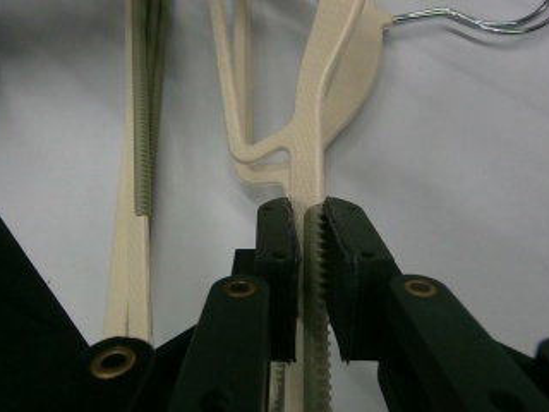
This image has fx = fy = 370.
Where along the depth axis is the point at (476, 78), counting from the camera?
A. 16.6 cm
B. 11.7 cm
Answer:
A. 16.6 cm
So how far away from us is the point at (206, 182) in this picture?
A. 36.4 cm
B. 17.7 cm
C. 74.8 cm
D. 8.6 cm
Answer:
B. 17.7 cm
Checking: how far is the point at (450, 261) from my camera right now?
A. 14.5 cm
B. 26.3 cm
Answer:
A. 14.5 cm
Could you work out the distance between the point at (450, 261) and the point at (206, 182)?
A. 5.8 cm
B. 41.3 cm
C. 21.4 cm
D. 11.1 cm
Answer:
D. 11.1 cm
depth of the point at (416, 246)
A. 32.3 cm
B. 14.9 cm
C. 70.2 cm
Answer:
B. 14.9 cm
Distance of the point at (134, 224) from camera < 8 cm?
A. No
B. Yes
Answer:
A. No
